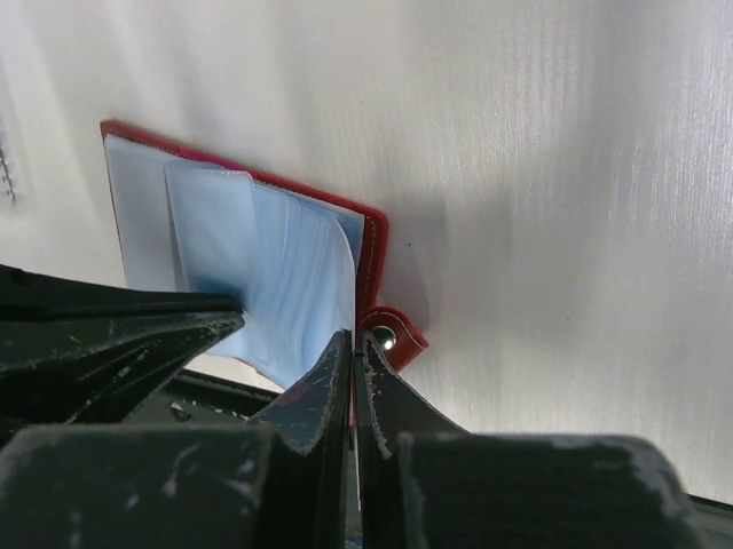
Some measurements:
Q: Tell me the distance between the camera and the spot at (599, 17). (in millimeters) No need to be exact.
A: about 104 mm
Q: The spot at (591, 343) and the spot at (454, 108): distance in millimeters? No need to be exact.
A: about 81 mm
Q: Is the spot at (710, 525) nearer to the camera than the spot at (305, 335), or the other way round?
A: the spot at (710, 525)
Q: Which one is closer up, the spot at (243, 315) or the spot at (454, 108)?
A: the spot at (454, 108)
Q: In this picture, how far from the camera is the spot at (151, 366) in millimeters? No need to be exact.
A: about 190 mm
Q: How far from the spot at (151, 366) is the spot at (710, 525) in millimeters? No need to be exact.
A: about 208 mm
